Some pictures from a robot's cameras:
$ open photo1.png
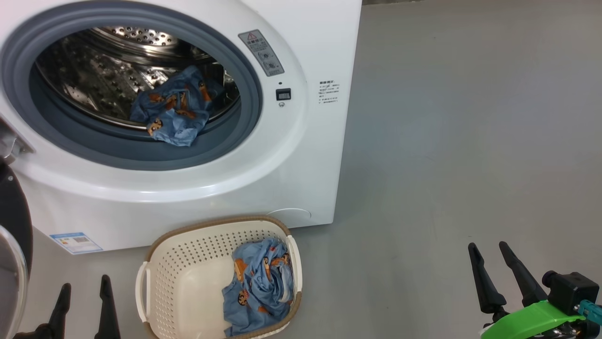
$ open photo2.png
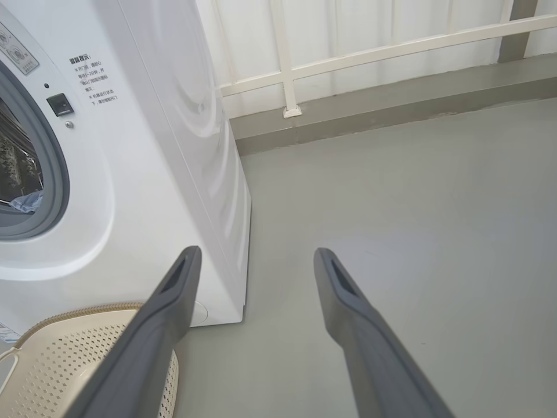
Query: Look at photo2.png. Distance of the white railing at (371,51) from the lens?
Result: 39.6 inches
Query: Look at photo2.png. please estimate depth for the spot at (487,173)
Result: 29.9 inches
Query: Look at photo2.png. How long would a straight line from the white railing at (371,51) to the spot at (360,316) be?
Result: 44.3 inches
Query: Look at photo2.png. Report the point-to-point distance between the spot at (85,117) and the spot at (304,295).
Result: 18.6 inches
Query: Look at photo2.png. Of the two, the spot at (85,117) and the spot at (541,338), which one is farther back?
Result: the spot at (541,338)
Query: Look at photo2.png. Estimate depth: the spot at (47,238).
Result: 15.8 inches
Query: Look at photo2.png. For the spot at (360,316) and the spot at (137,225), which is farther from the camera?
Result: the spot at (137,225)
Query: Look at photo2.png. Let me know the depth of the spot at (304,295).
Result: 22.6 inches
